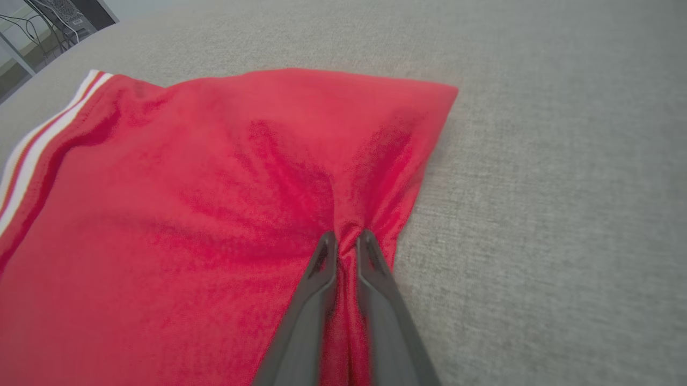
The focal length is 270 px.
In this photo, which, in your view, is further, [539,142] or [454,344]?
[539,142]

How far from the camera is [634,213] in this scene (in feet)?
0.306

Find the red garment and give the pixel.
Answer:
(215, 187)

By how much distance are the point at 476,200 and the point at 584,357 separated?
0.193 feet

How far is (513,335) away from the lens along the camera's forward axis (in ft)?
0.270

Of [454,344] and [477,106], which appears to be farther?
[477,106]

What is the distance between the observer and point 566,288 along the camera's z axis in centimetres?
8.5

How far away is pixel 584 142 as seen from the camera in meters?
0.110

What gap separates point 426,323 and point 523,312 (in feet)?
0.101

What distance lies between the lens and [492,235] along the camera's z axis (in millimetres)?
99

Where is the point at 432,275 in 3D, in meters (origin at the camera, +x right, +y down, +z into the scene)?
(0.033, 0.029, 0.096)

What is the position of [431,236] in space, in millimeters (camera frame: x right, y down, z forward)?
(34, 16, 104)

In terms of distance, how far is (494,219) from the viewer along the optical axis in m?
0.102

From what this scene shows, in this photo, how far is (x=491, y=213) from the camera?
0.104 metres

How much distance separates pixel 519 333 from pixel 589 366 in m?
0.020

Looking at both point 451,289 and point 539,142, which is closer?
point 451,289

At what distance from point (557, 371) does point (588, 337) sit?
0.015 m

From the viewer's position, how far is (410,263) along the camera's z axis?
0.100 meters
